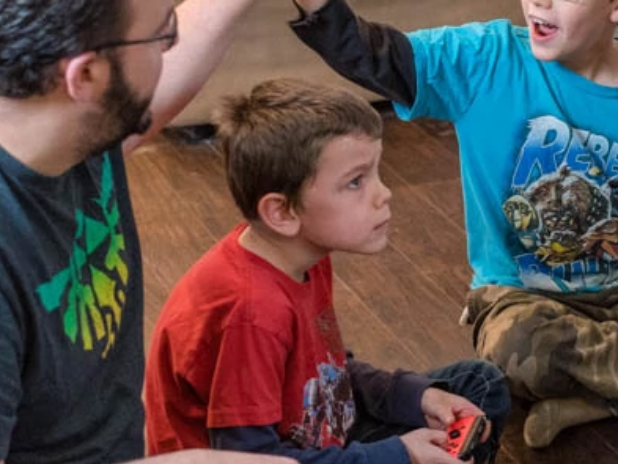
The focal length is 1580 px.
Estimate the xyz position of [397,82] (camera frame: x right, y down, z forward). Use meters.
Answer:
(0.11, -0.19, 2.04)

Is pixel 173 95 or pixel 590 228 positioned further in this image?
pixel 590 228

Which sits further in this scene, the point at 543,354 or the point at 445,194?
the point at 445,194

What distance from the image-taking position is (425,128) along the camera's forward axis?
3.22 meters

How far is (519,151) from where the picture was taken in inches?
83.4

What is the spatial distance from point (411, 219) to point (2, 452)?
1632 mm

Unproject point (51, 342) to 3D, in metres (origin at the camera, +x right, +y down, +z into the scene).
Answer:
(-0.22, 0.09, 1.33)

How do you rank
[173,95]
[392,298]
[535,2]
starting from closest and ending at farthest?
[173,95], [535,2], [392,298]

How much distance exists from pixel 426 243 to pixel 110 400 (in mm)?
1310

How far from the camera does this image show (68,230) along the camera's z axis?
4.48 feet

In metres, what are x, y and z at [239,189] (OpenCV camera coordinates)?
(-0.08, -0.05, 1.83)

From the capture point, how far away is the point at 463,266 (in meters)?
2.61

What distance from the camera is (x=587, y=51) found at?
211 cm

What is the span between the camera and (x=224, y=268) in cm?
180

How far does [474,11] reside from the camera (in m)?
3.30

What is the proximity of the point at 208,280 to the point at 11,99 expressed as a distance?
554mm

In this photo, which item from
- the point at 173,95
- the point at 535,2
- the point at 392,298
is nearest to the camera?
the point at 173,95

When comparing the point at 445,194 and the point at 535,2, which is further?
the point at 445,194

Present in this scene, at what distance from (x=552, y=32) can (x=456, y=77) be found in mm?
139

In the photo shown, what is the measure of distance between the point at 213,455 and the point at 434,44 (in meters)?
0.90

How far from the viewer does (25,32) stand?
4.05 feet

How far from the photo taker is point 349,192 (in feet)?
5.95

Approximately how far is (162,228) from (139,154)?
37cm
